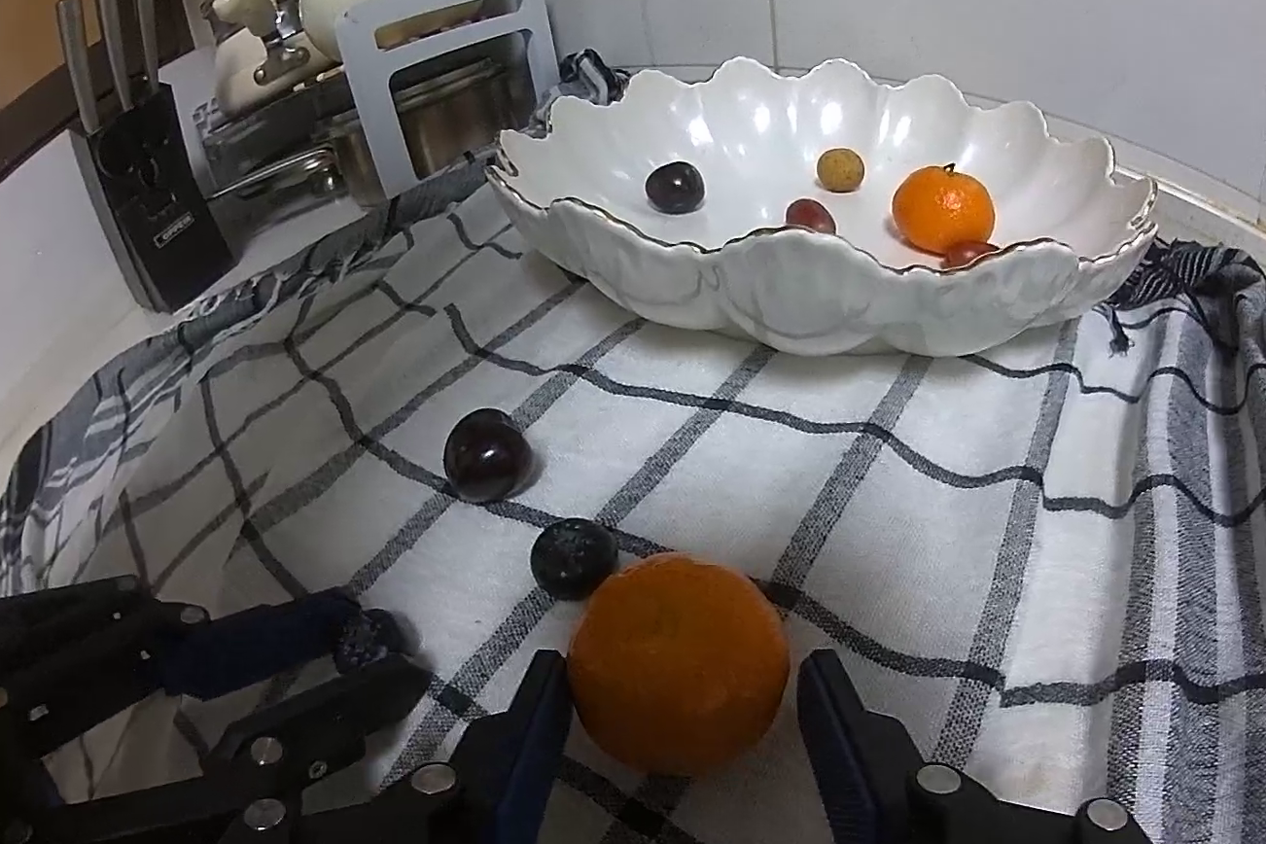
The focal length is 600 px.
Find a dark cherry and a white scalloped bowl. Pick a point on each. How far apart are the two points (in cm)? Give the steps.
Dark cherry: pixel (576, 551), depth: about 14.6 cm
White scalloped bowl: pixel (1072, 230), depth: about 20.9 cm
Difference in the image plane: about 24.3 cm
Depth difference = 20.9 - 14.6 = 6.3 cm
Distance = sqrt(difference in the image plane^2 + depth difference^2) = sqrt(24.3^2 + 6.3^2) = 25.1 cm
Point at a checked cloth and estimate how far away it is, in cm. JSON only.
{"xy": [1062, 551], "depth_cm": 14.4}
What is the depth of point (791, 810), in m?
0.113
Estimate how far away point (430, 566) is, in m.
0.164
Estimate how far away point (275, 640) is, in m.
0.123
